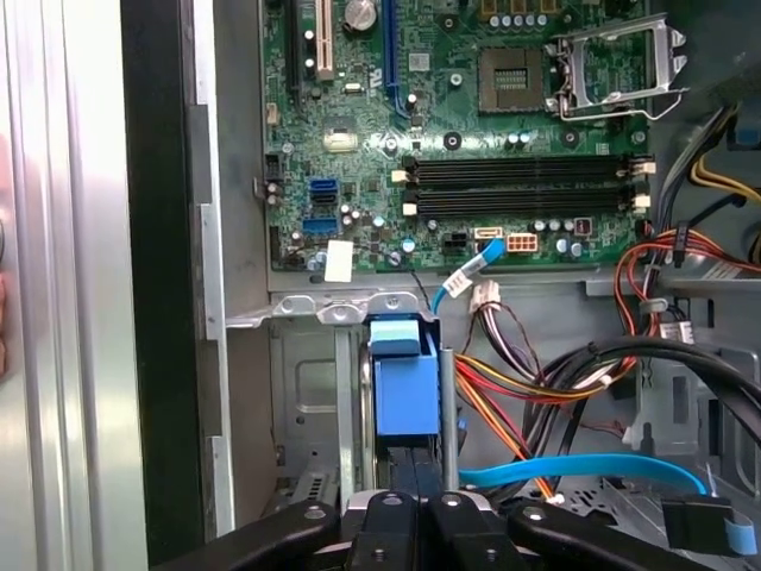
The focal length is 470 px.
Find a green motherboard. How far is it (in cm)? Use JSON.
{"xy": [458, 107], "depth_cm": 30.1}
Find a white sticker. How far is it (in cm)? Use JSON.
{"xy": [339, 264], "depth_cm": 24.6}
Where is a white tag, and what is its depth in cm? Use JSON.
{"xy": [458, 282], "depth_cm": 25.5}
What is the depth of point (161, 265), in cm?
14.8
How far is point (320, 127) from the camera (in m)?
0.302
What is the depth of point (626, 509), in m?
0.279
